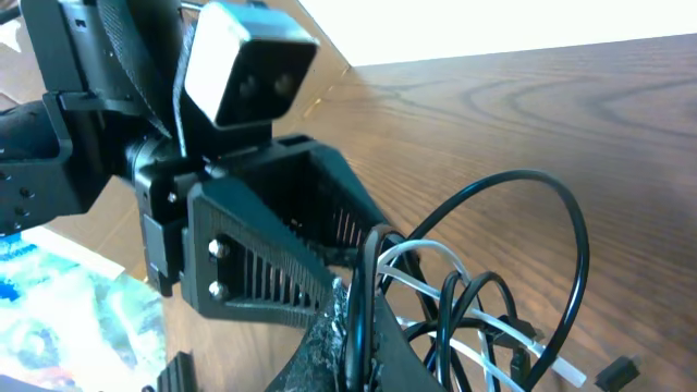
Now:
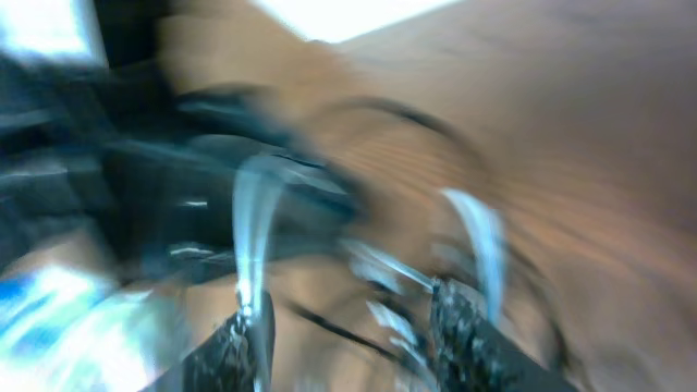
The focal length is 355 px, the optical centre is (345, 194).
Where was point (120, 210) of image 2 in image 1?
moved
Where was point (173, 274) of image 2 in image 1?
moved
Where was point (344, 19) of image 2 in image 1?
[401, 57]
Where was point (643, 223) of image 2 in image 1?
[657, 338]
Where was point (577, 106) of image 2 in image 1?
[614, 207]
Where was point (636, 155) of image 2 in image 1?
[662, 270]
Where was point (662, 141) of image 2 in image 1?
[691, 265]
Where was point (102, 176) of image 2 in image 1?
moved
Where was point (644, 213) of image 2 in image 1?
[659, 329]
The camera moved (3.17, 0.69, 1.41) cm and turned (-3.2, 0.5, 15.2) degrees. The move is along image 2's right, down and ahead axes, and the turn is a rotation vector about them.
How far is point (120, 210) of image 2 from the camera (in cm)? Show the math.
Same point in image 1: it moved, so can't triangulate
Depth by eye ≈ 12.7 cm
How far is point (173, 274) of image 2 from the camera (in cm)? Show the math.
Same point in image 1: it moved, so can't triangulate
Depth by eye ≈ 13.2 cm
